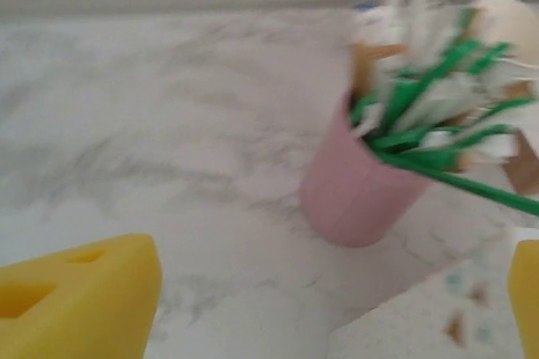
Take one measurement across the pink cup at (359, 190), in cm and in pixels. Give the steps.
Physical size ≈ 9.6 cm
Edge pixels: (318, 150), (393, 224)
Size in pixels = √((393 - 318)² + (224 - 150)²) = 105 px
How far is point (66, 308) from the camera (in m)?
0.065
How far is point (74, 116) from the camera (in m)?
0.450
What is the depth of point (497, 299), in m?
0.184
